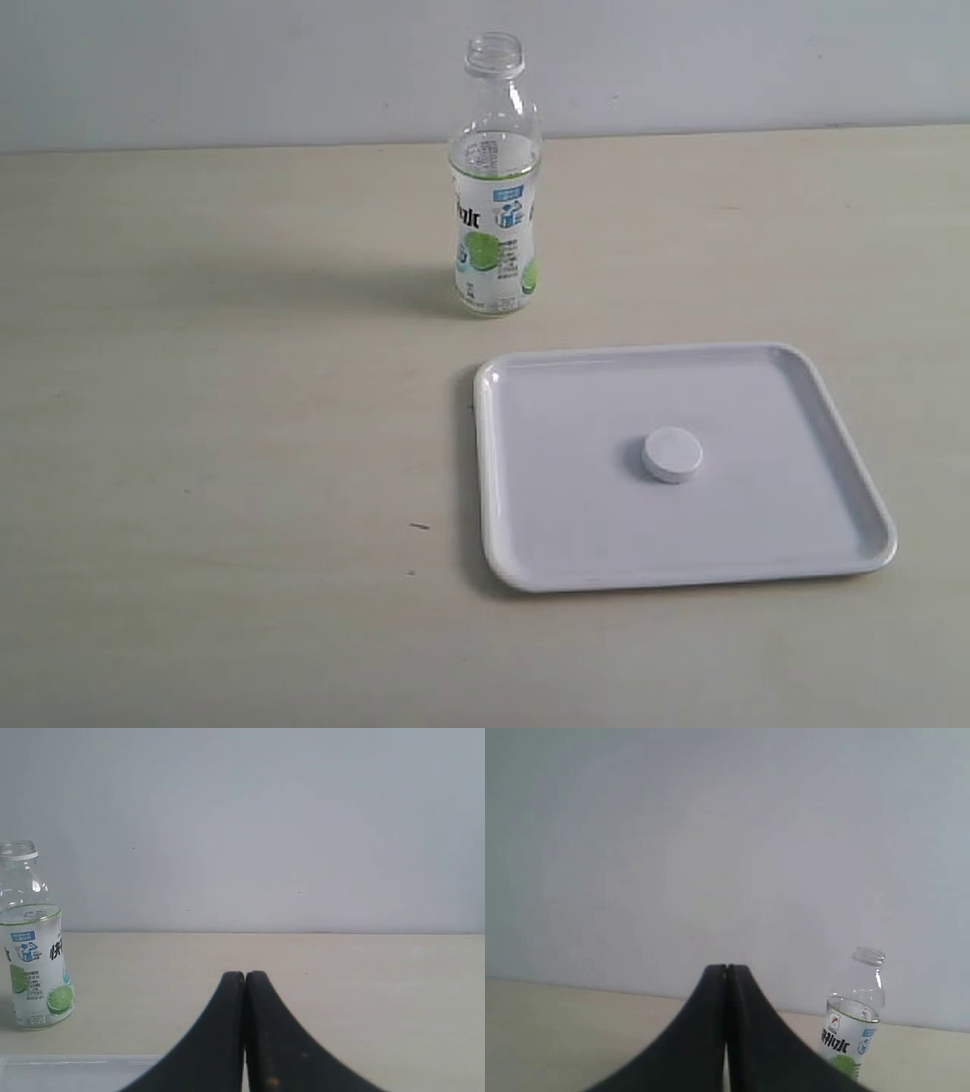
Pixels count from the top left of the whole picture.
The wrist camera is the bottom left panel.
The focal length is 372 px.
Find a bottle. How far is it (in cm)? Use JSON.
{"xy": [34, 956], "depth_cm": 40.9}
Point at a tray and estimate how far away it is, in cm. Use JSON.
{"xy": [76, 1073], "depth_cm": 37.5}
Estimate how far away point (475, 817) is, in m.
0.589
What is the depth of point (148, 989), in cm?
50.6
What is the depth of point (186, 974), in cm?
53.8
